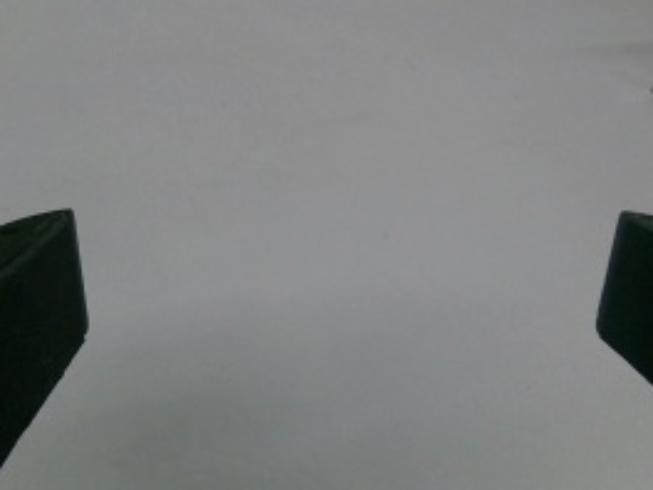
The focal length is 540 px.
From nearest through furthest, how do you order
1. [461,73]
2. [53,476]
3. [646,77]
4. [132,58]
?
[53,476]
[132,58]
[461,73]
[646,77]

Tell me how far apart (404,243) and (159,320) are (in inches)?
4.18

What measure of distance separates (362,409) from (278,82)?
181mm

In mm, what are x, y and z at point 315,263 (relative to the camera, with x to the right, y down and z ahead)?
(-5, 7, 216)

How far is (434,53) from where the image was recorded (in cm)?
33.9

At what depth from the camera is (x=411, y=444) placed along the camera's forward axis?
0.584 feet

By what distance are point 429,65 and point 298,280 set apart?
18.8 centimetres

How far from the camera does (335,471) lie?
168 millimetres

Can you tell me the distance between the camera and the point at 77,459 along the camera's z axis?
154 millimetres

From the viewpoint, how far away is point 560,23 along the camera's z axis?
0.40 m

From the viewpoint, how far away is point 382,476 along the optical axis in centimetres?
17.0

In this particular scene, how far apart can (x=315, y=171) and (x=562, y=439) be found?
5.74 inches

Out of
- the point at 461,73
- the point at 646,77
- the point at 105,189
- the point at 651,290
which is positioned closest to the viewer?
the point at 651,290

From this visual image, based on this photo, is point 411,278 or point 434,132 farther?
point 434,132

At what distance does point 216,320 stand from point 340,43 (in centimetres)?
20.8

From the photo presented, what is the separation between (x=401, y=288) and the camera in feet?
0.71

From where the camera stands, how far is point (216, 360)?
0.596 ft

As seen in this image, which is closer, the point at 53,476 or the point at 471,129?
the point at 53,476

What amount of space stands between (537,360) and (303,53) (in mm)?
209

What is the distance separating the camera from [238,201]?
0.749 feet

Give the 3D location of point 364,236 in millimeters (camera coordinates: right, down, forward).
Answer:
(16, -4, 231)

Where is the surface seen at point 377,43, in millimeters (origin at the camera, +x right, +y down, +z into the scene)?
(32, -127, 335)

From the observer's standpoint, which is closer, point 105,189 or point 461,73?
point 105,189
